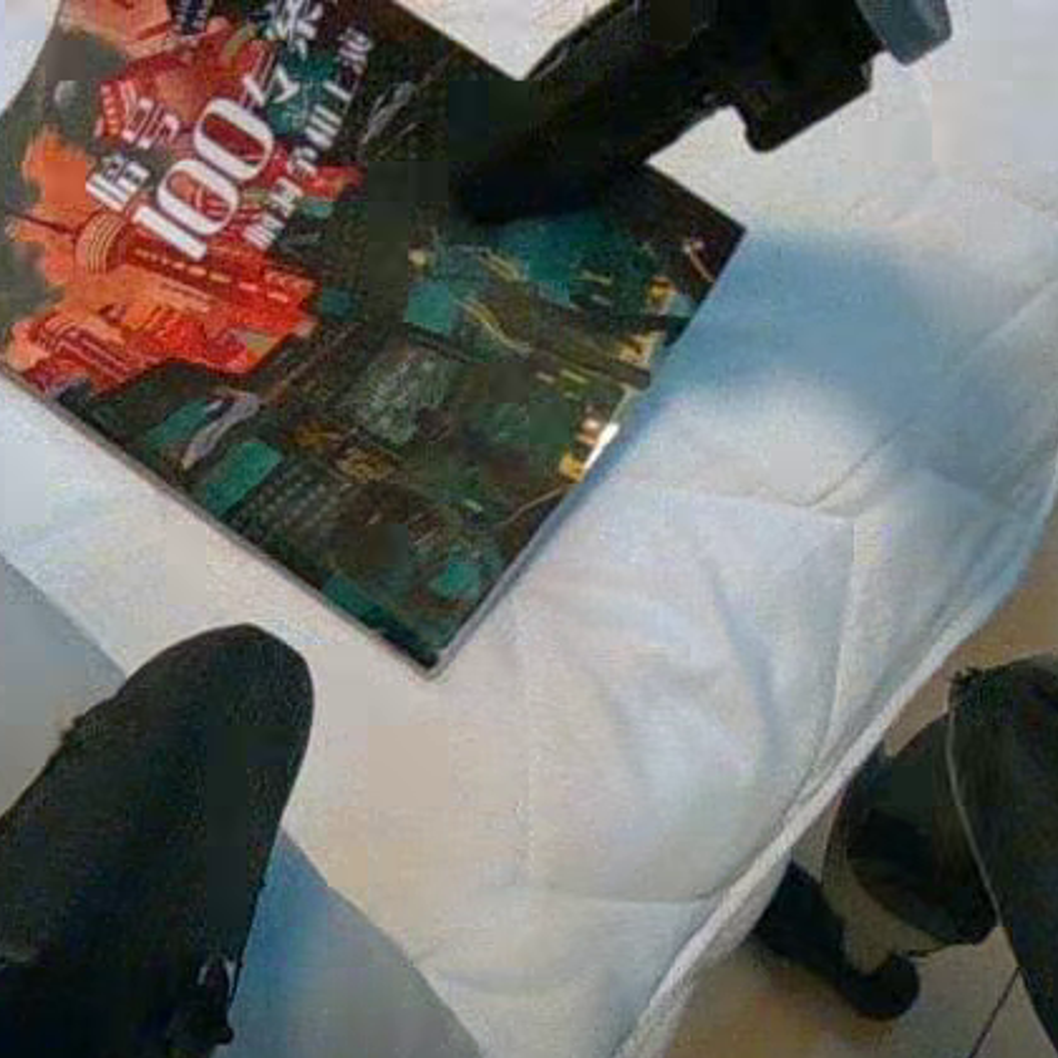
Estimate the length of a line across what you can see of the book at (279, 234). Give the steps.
Physical size ≈ 19.4 cm
Edge pixels: (37, 63), (599, 460)
Size in pixels = √((599 - 37)² + (460 - 63)²) = 688 px
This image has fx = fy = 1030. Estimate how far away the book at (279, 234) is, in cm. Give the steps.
Depth = focal length · physical size / size in pixels = 1030 · 19.4 / 688 = 29.0 cm
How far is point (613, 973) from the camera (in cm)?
26.5
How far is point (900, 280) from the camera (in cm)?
34.6
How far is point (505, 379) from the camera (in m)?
0.277
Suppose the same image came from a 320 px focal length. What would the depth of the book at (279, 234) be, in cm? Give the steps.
Depth = focal length · physical size / size in pixels = 320 · 19.4 / 688 = 9.0 cm
